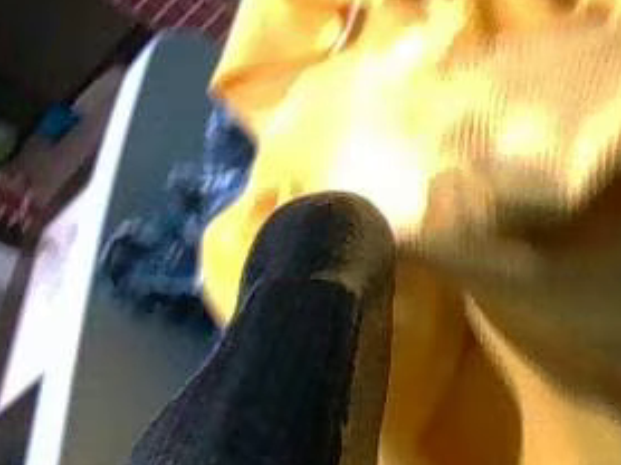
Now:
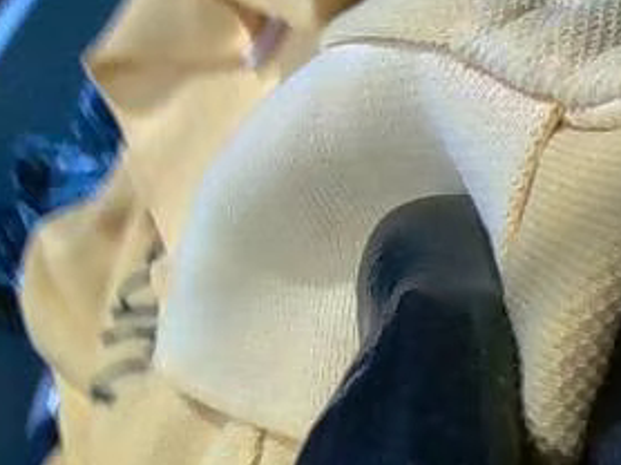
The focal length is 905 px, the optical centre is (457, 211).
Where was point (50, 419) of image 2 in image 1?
hidden
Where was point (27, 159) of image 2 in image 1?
[182, 187]
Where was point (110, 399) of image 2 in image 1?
hidden
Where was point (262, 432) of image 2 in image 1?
hidden
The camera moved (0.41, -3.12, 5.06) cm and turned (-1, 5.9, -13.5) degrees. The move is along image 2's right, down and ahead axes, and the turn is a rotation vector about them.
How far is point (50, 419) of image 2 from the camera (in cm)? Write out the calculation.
Same point in image 1: hidden, so can't triangulate
Estimated depth ≈ 31.2 cm
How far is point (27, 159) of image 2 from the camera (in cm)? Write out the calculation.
Same point in image 1: (182, 187)
Lens distortion: small
Without the rotation = (182, 187) rotated by (1, -5.9, 13.5) degrees = (93, 93)
Disparity in x = 93 - 27 = 66 px
Pixels from centre = 93 - 457 = -364 px
Depth = (focal length × move right - pixels from centre × move ahead) / disparity = (905 × 0.41 - (-364) × 5.06) / 66 = (371.05 - (-1841.84)) / 66 = 2212.89 / 66 = 33.5 cm
